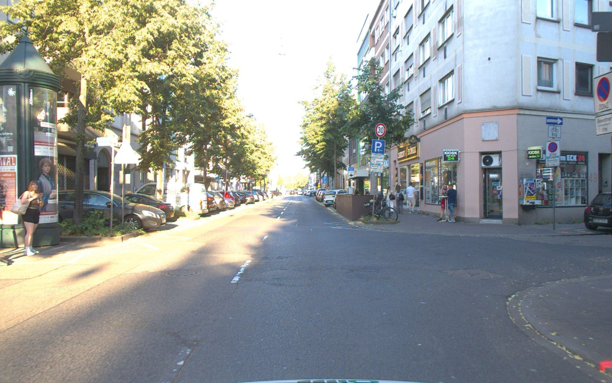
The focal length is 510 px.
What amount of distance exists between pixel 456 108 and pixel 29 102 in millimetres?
17112

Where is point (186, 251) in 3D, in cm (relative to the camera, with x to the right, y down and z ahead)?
(-321, 155, 1330)

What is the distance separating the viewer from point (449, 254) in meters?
12.7

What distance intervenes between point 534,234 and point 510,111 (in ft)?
17.8

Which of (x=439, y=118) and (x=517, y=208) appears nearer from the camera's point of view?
(x=517, y=208)

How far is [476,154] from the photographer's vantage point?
2187 centimetres

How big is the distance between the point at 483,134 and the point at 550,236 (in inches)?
222

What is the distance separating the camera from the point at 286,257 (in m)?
12.2

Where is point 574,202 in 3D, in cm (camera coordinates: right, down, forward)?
(1145, 57, 2235)

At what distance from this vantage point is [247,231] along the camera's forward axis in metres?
20.0

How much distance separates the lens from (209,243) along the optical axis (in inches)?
614

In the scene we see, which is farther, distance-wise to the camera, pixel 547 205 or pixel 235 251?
pixel 547 205

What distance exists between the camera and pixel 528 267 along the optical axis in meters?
10.5

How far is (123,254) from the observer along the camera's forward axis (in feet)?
41.6

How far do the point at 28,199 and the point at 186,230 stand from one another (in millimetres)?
9845

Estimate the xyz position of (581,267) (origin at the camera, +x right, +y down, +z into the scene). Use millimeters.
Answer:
(5625, 1572, 10702)

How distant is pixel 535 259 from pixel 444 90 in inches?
616

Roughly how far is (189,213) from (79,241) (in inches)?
494

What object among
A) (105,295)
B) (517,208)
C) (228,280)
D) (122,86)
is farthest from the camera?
(517,208)

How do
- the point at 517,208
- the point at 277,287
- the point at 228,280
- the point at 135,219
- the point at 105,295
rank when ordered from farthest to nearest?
the point at 517,208
the point at 135,219
the point at 228,280
the point at 277,287
the point at 105,295

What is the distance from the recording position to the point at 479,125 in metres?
21.8

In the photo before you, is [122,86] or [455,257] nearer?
[455,257]

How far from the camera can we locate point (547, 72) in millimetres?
22239
